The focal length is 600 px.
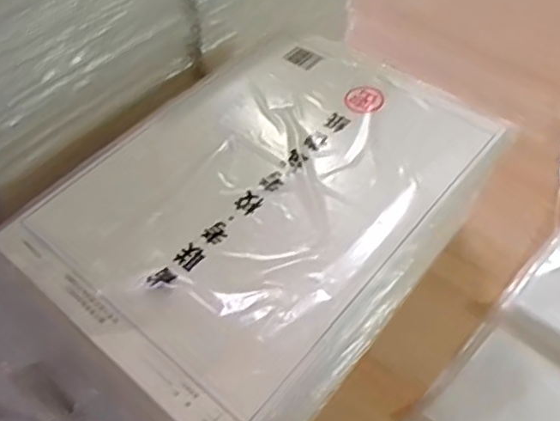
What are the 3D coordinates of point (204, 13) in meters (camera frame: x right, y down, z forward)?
(-0.086, -0.226, 0.669)

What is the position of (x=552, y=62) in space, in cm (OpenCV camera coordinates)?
(47.2, -26.1, 104.5)

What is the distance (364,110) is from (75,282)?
0.991 feet

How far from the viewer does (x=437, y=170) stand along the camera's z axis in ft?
1.70

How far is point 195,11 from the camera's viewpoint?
65.9 centimetres

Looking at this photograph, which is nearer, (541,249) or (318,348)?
(318,348)

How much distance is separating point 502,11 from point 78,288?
948 mm

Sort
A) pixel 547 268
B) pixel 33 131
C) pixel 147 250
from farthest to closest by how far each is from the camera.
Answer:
pixel 547 268 → pixel 33 131 → pixel 147 250

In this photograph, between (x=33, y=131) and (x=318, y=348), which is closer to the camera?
(x=318, y=348)

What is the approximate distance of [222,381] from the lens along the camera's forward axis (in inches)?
16.39

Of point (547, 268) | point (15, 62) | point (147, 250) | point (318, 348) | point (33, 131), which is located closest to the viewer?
point (318, 348)

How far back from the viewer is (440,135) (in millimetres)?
548

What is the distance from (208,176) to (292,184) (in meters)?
0.07

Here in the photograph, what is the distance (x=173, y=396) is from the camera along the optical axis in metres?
0.41

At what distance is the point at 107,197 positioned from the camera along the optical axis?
1.689 feet

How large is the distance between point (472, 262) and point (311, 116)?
257 mm

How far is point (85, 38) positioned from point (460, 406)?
49.2 cm

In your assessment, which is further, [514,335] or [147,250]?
[514,335]

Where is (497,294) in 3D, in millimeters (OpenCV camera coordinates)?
(233, 87, 665)

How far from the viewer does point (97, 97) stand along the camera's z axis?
0.63 m

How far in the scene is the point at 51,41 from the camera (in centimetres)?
54.1

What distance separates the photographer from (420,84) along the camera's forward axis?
605mm

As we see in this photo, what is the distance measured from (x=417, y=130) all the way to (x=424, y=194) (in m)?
0.07
